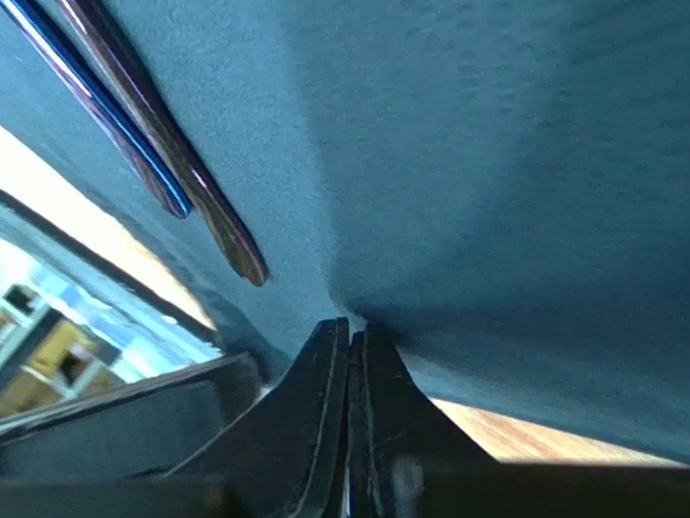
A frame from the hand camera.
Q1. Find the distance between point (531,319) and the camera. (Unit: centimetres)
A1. It's about 10.0 centimetres away.

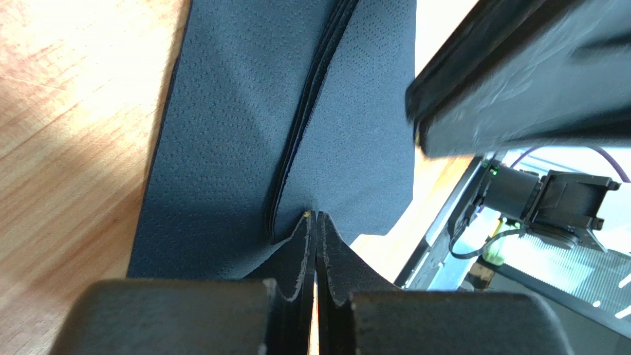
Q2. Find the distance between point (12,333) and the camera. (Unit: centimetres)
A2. It's about 7.5 centimetres away.

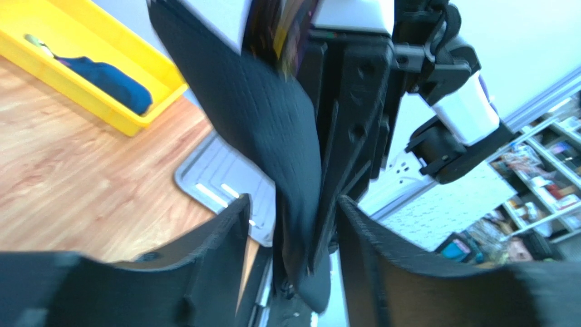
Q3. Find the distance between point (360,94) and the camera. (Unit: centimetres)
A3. It's about 15.0 centimetres away.

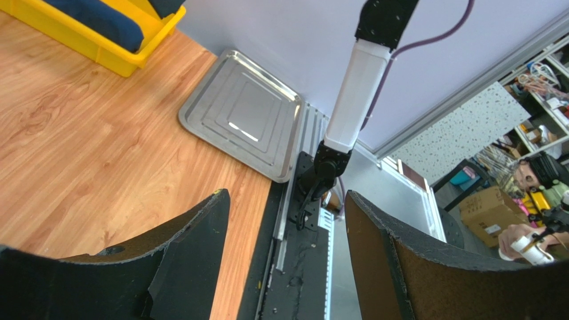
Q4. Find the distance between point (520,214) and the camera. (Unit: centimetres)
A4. It's about 306.3 centimetres away.

